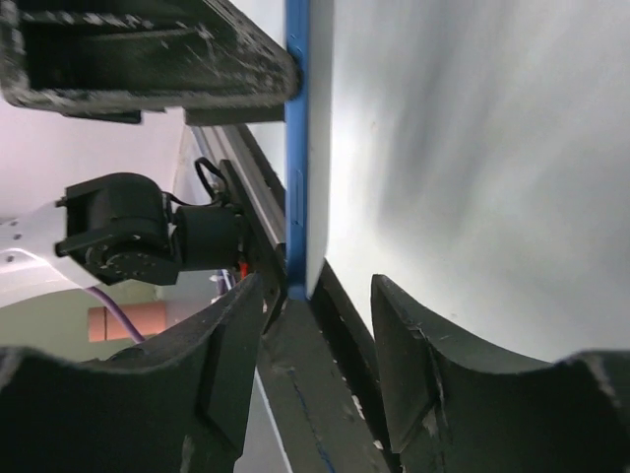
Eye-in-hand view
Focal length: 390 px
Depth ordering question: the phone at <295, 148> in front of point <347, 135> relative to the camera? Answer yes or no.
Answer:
yes
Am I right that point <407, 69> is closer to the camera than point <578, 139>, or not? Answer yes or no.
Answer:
no
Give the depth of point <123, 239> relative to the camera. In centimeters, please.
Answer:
29.8 centimetres
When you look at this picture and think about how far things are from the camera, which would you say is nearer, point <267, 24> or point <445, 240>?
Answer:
point <445, 240>
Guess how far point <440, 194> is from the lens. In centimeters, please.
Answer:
18.7 centimetres
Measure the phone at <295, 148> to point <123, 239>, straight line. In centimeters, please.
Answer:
22.8 centimetres
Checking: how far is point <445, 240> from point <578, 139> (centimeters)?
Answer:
6.9 centimetres
